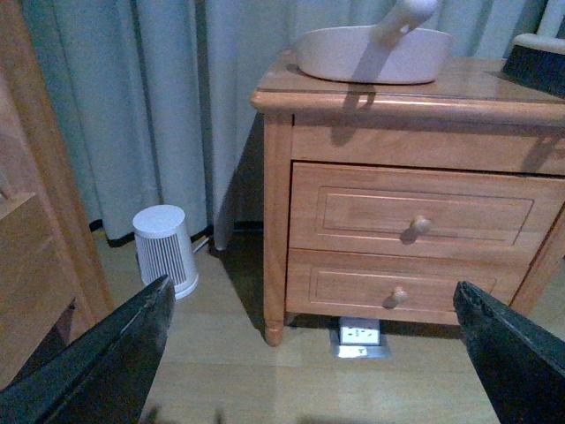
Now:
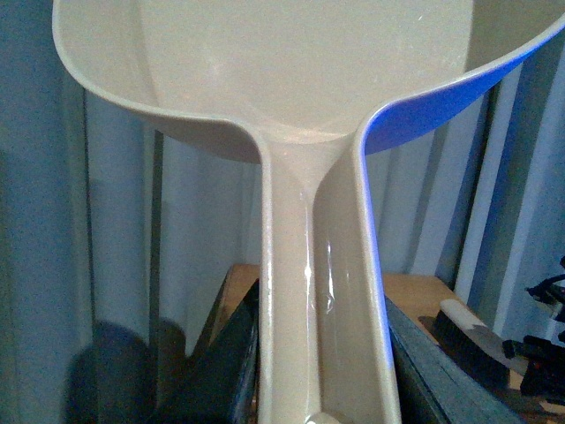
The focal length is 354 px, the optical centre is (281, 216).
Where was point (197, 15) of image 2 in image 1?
out of view
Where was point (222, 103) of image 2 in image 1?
out of view
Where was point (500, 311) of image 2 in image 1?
out of view
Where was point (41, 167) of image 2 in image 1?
out of view
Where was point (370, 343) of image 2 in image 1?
moved
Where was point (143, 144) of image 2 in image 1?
out of view
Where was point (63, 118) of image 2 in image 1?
out of view
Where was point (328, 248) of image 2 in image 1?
out of view
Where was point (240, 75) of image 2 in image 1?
out of view
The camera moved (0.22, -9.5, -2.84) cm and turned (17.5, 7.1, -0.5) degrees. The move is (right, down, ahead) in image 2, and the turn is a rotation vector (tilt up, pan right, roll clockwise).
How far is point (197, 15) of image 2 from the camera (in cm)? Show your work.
Same point in image 1: out of view, so can't triangulate
Estimated depth: about 19.7 cm
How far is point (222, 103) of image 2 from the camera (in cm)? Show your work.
Same point in image 1: out of view, so can't triangulate
Estimated depth: about 18.5 cm
